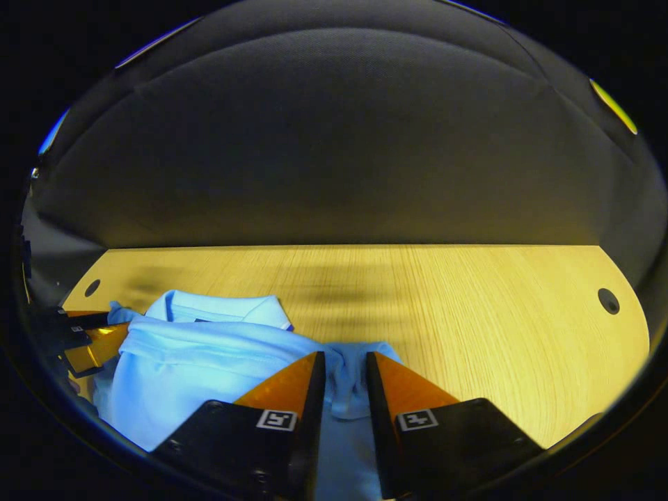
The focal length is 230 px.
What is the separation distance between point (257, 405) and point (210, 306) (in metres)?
0.158

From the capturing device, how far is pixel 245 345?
0.150 m

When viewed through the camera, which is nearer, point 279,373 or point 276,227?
point 279,373

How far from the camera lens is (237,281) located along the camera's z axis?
246 mm

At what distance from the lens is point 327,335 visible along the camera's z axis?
0.608 feet

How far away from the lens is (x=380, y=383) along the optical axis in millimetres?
98

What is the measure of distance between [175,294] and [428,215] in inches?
12.49

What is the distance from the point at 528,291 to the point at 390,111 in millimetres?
272

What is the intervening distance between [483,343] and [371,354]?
0.374 ft

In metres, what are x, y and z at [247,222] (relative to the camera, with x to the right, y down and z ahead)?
(-0.113, -0.042, 0.273)

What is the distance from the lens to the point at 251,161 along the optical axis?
0.683 feet

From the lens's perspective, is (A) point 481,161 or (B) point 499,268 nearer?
(A) point 481,161

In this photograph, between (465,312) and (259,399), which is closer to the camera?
(259,399)

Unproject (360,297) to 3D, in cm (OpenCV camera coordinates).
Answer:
(2.6, 5.3, 21.6)

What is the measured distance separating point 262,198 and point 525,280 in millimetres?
345

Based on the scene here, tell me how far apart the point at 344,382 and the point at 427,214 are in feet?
0.710

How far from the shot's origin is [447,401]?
71 millimetres

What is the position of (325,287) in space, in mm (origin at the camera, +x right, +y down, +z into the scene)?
(-9, 44, 231)

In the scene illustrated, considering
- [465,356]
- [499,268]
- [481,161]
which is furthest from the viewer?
[499,268]

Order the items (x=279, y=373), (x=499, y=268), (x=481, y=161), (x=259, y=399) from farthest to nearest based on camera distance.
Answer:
1. (x=499, y=268)
2. (x=481, y=161)
3. (x=279, y=373)
4. (x=259, y=399)

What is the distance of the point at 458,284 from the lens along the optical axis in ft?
0.701

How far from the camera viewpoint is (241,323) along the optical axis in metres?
0.168

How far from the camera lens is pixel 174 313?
192 millimetres
